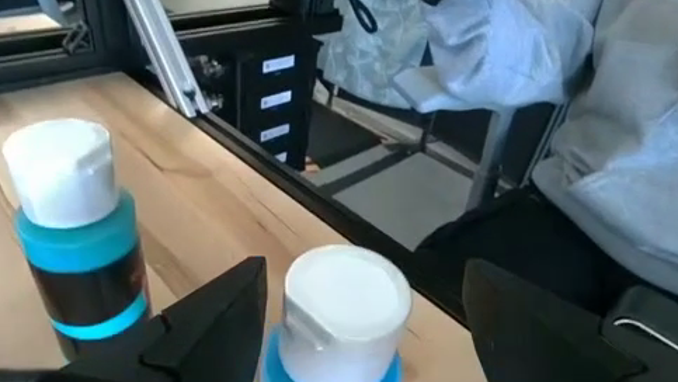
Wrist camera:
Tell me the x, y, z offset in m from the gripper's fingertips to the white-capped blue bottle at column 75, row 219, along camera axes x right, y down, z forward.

(-0.082, -0.016, 0.019)

